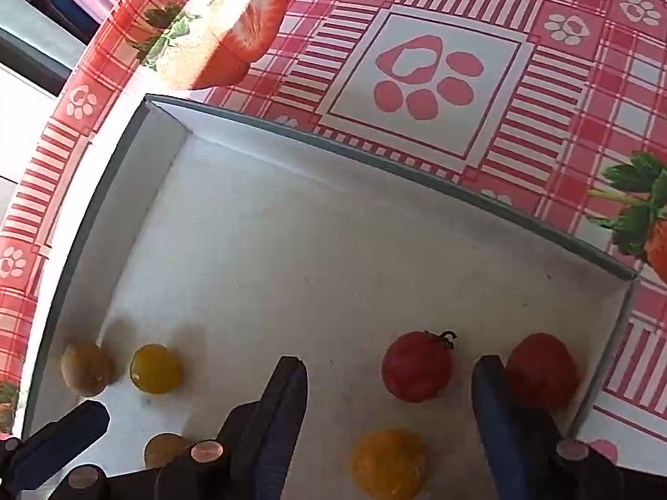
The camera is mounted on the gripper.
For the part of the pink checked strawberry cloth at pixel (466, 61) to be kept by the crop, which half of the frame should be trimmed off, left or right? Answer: Left.
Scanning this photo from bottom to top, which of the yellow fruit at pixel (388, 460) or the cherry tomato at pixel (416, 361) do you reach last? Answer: The cherry tomato.
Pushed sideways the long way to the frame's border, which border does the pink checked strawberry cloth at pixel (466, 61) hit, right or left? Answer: Left.
